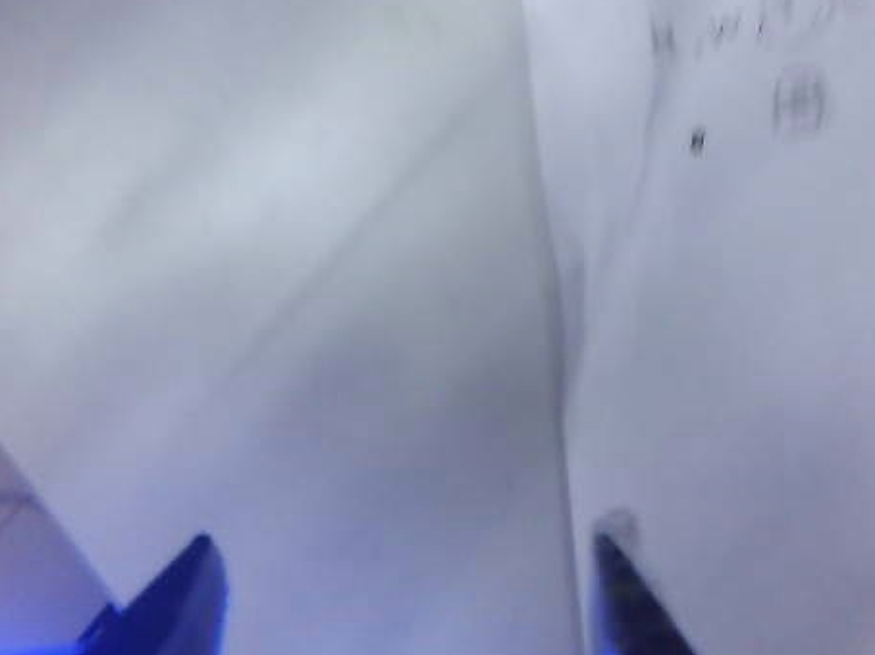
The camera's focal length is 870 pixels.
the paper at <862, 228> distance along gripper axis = 9.2 centimetres
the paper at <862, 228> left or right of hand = Right
